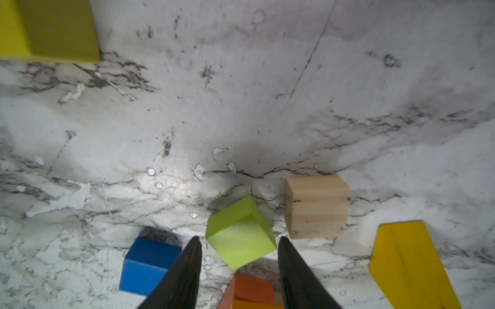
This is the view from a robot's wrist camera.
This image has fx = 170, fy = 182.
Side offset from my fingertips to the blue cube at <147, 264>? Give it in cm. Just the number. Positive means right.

-5.3

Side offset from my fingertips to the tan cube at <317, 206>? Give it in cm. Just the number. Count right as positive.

4.1

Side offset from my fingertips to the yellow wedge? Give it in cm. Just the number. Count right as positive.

10.2

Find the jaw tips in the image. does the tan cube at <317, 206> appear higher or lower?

higher

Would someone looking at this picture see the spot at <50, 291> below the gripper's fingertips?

yes

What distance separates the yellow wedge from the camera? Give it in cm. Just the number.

10.3

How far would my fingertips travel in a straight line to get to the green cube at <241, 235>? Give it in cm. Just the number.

0.7

